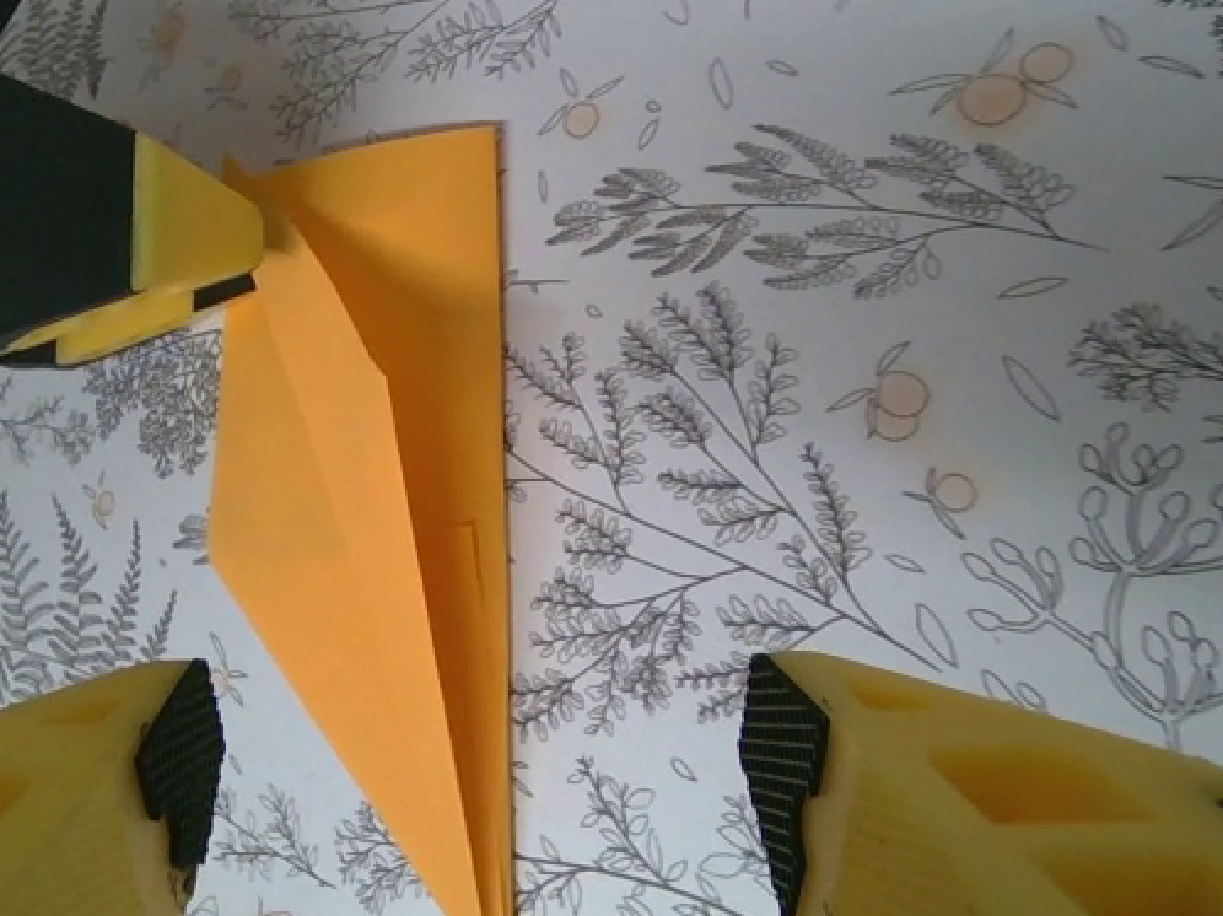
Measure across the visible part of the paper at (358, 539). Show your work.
Actual size ≈ 16.2 cm
Endpoints: (351, 153), (364, 791)
Size in the image = √((364 - 351)² + (791 - 153)²) = 638 px
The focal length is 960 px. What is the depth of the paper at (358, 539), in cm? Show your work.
Depth = focal length × actual size / size in the image = 960 × 16.2 / 638 = 24.4 cm
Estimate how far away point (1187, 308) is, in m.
0.162
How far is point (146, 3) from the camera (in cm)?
34.6
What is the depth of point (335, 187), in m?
0.263
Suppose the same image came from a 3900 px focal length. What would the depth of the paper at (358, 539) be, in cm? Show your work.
Depth = focal length × actual size / size in the image = 3900 × 16.2 / 638 = 99.0 cm
